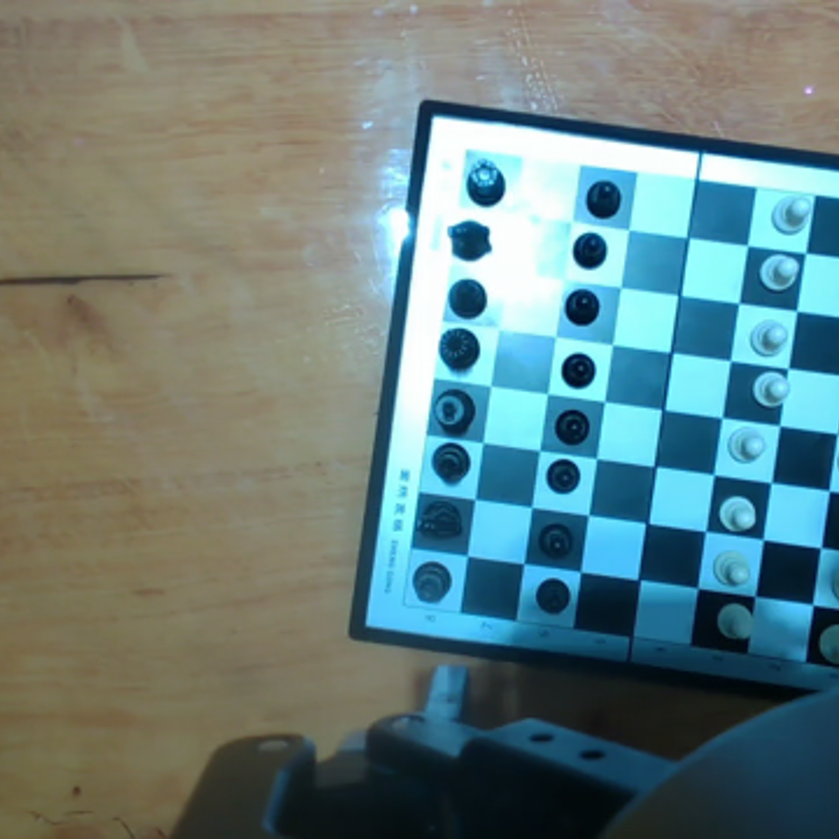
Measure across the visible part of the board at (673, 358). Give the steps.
Physical span ≈ 20.9 cm
Edges: (631, 671), (703, 137)
Span in the image = sqrt((703 - 631)^2 + (671 - 137)^2) = 539 px
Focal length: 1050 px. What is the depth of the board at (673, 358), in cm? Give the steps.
Distance = focal length * physical span / span in the image = 1050 * 20.9 / 539 = 40.7 cm
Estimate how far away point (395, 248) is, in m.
0.424
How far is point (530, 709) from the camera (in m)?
0.427
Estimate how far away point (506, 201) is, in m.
0.408
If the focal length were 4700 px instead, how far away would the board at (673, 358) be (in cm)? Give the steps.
Distance = focal length * physical span / span in the image = 4700 * 20.9 / 539 = 182.2 cm
